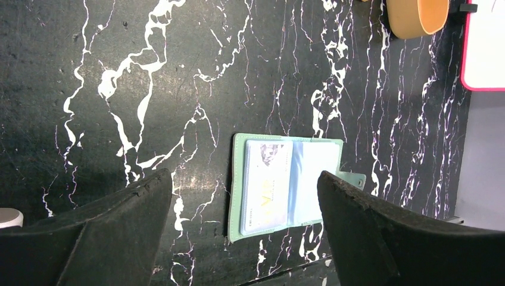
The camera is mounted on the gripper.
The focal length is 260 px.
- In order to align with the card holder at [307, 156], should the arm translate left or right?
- right
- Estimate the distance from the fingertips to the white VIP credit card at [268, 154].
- ~11.1 cm
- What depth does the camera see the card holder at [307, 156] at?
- ~28.7 cm
